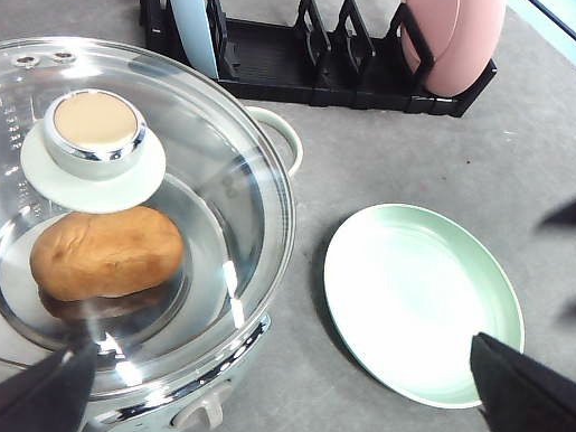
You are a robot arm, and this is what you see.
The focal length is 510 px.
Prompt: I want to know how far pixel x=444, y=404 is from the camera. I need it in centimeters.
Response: 41.2 centimetres

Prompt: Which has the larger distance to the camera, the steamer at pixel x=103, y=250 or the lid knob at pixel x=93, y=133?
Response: the steamer

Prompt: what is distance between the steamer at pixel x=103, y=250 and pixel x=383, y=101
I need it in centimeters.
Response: 42.2 centimetres

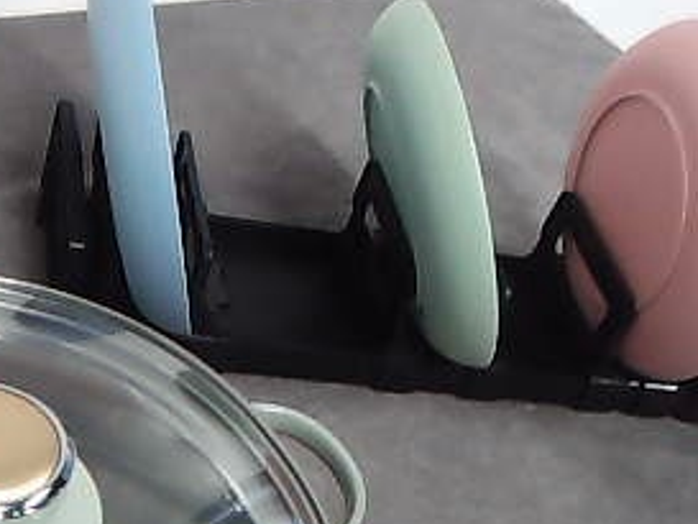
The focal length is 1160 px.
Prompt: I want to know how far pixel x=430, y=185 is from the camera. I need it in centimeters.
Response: 55.5 centimetres

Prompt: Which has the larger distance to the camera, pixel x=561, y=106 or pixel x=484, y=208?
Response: pixel x=561, y=106

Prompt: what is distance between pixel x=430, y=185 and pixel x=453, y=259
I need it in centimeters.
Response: 3.8 centimetres

